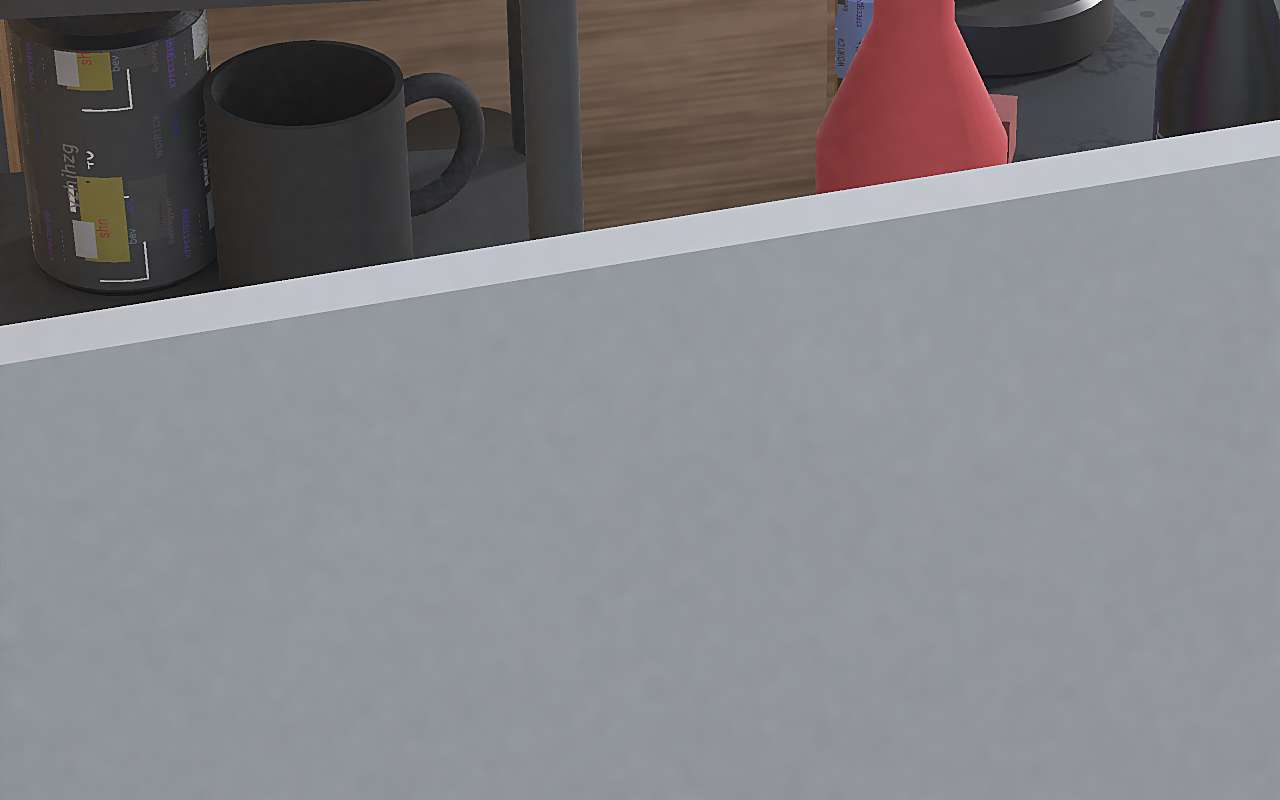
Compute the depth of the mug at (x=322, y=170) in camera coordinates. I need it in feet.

Roughly 5ft.

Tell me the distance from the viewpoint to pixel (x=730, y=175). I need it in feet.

Roughly 6ft.

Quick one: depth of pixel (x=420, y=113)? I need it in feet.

Roughly 6ft.

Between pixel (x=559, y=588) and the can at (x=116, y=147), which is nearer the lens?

Pixel (x=559, y=588).

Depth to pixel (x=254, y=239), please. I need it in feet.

Roughly 5ft.

